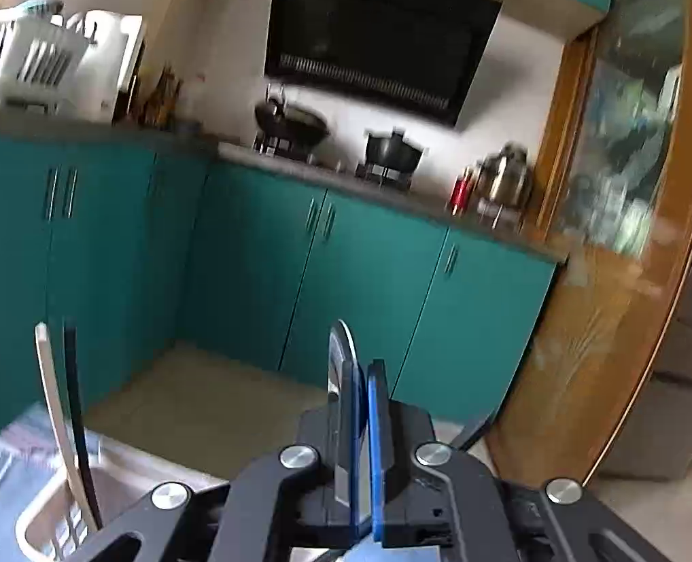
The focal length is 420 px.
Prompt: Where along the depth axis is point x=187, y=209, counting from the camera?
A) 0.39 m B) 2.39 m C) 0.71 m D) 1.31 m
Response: D

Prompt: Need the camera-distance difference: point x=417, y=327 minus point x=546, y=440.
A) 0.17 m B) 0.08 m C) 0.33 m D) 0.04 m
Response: C

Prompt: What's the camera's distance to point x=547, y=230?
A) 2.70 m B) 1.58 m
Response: B

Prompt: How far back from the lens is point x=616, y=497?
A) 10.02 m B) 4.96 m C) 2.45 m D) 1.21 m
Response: D

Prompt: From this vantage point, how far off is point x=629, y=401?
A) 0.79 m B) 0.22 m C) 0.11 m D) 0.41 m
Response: A

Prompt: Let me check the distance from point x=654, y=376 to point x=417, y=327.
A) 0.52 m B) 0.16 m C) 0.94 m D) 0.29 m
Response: C

